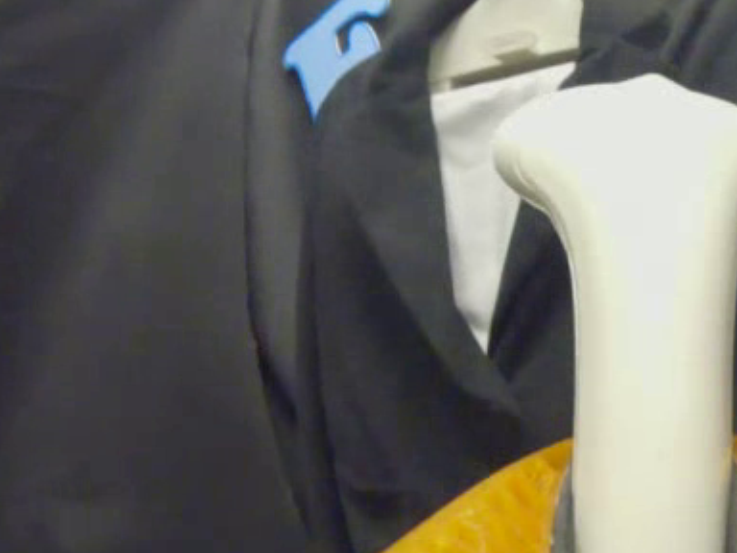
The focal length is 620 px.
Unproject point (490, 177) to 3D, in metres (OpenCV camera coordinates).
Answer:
(0.076, -0.071, 0.380)

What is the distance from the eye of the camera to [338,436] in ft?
1.496

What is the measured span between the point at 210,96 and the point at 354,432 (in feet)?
2.903

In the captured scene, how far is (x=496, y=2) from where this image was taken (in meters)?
0.406

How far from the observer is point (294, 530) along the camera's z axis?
41.02 inches

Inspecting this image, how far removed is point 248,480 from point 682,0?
1027 mm

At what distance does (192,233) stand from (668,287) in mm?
1024

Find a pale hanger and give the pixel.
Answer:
[513, 10]

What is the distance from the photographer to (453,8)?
1.412 ft

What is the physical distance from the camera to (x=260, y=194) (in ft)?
3.693

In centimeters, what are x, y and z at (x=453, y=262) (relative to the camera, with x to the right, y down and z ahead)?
(5.5, -1.1, 39.4)

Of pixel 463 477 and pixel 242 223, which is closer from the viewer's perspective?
pixel 463 477

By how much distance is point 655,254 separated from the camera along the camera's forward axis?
0.386 feet

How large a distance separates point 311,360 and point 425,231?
0.579ft

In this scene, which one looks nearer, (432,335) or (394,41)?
(432,335)

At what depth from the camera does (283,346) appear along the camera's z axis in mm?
1075

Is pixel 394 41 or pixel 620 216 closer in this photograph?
pixel 620 216

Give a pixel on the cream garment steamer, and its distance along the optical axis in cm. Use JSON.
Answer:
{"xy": [647, 340], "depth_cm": 11.2}

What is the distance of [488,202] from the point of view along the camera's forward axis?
0.379 m

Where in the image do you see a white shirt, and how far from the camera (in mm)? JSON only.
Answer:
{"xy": [475, 206], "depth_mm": 386}
